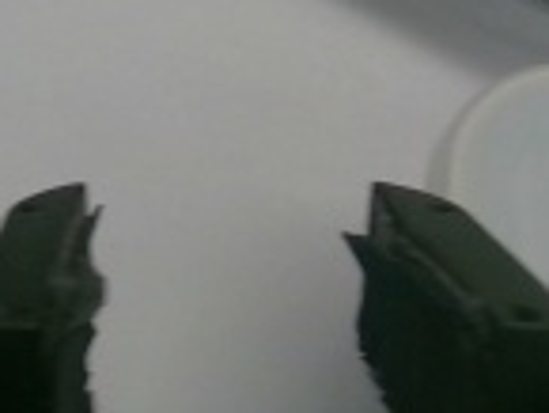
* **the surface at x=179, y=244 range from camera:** 20 cm
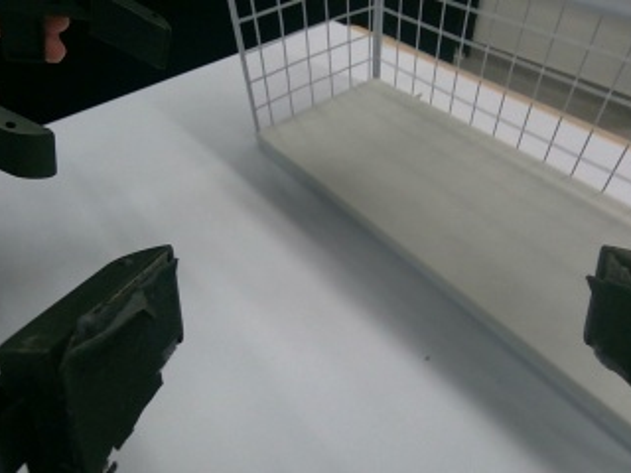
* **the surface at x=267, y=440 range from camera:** 23 cm
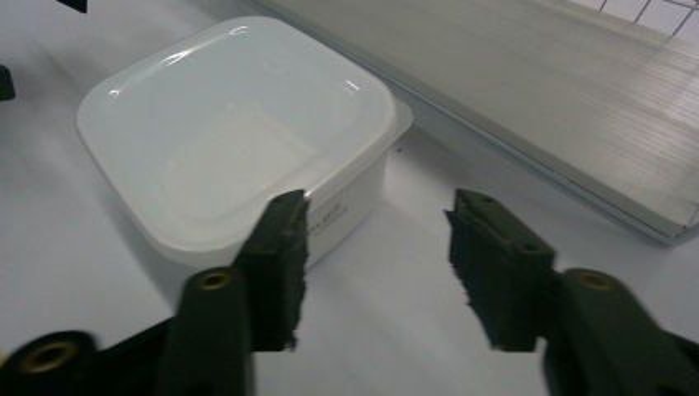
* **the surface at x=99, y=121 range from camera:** 15 cm
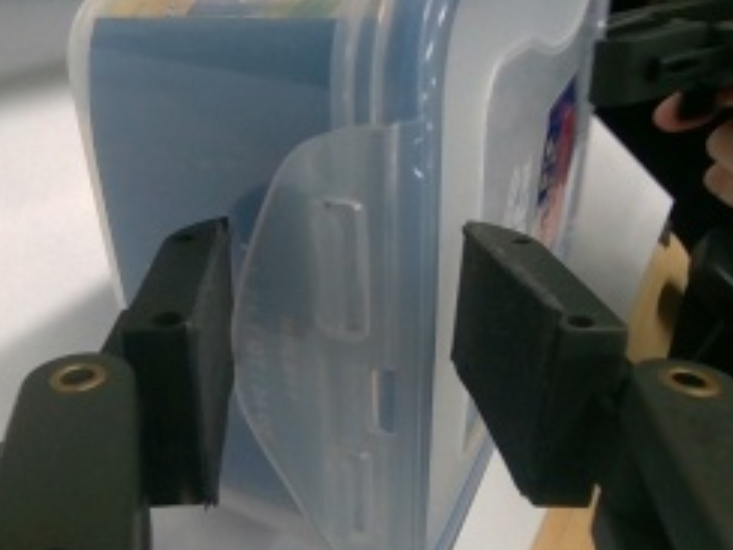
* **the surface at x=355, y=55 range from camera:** 10 cm
